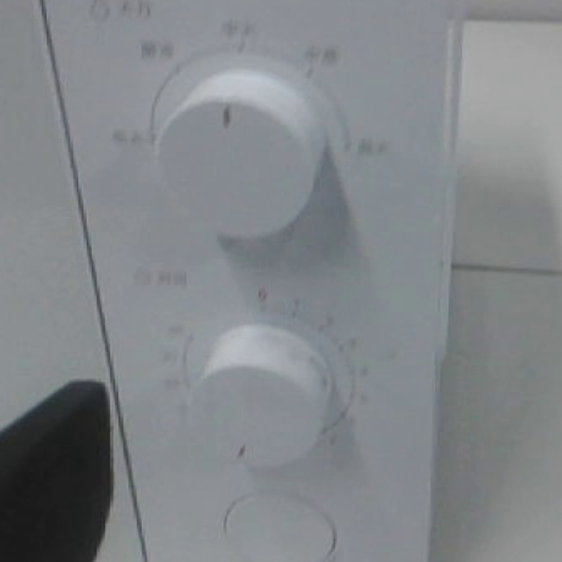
[request] Along the tool's pointing axis, how far past the tip is the microwave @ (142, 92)? Use a full sentence.
[reply] Looking down the gripper's axis, the fingertips are behind the microwave by 9.0 cm.
[request] The microwave: left or right of the hand? Use a full sentence.
[reply] Aligning the TCP with the microwave requires a shift to the left.
[request] In the image seen by the wrist camera, must the arm shift upward or downward to aim at the microwave? Use a full sentence.
[reply] As shown by the wrist cam, the gripper reaches the microwave in aim by moving up.
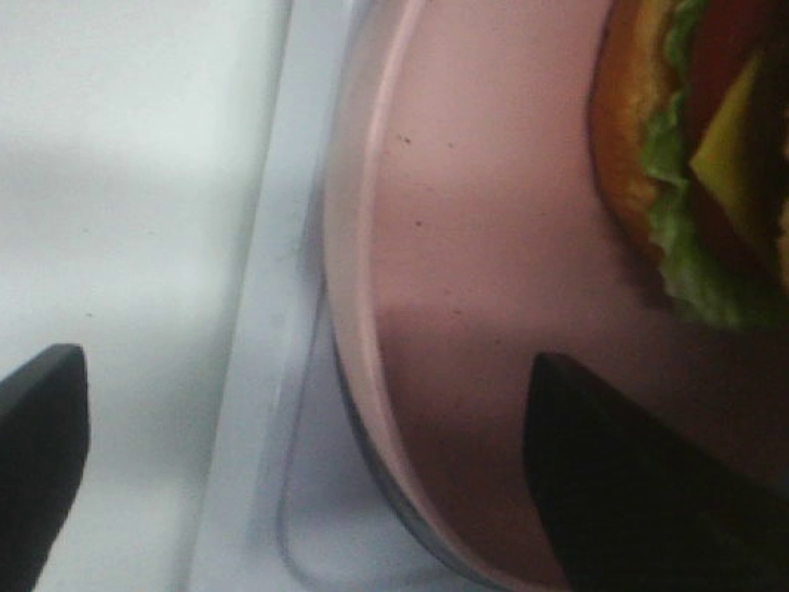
[request] Along the tool's pointing axis, how far past the tip is the burger? Use a full sentence.
[reply] Looking down the gripper's axis, the fingertips are behind the burger by 6.3 cm.
[request] The burger: left or right of the hand? Use a full sentence.
[reply] Aligning the TCP with the burger requires a shift to the right.
[request] In the image seen by the wrist camera, must the arm shift upward or downward to aim at the burger? Use a full sentence.
[reply] As shown by the wrist cam, the gripper reaches the burger in aim by moving up.
